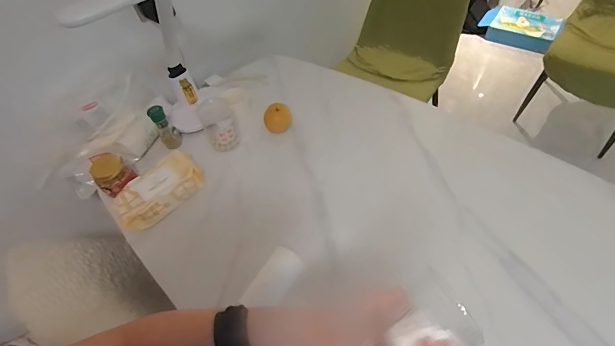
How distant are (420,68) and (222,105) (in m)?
0.963

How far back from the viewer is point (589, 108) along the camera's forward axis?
75.00 inches

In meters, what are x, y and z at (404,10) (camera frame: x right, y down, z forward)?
(0.425, -0.711, 1.461)

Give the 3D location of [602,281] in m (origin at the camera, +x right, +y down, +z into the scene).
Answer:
(0.636, 0.234, 0.720)

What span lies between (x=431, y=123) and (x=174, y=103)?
0.740 m

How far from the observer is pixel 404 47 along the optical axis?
1.492 metres

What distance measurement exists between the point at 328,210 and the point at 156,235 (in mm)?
401

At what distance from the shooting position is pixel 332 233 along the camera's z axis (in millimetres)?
755

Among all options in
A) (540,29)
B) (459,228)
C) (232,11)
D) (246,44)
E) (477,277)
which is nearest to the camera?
(477,277)

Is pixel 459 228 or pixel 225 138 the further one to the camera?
pixel 225 138

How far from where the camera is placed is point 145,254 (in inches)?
28.94

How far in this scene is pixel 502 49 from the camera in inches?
90.76

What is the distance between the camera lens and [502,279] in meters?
0.661

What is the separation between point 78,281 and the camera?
70.8cm

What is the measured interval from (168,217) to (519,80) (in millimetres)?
2387

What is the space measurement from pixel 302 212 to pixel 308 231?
53mm

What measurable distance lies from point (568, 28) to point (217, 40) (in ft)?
5.274

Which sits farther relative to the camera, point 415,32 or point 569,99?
point 569,99

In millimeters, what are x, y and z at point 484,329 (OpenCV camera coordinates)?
(322, 286, 608)

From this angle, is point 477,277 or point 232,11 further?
point 232,11

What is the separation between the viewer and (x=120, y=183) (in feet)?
2.702

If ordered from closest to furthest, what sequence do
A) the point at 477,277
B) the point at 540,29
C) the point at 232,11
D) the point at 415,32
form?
the point at 477,277
the point at 232,11
the point at 415,32
the point at 540,29

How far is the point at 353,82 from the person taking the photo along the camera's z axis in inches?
39.16
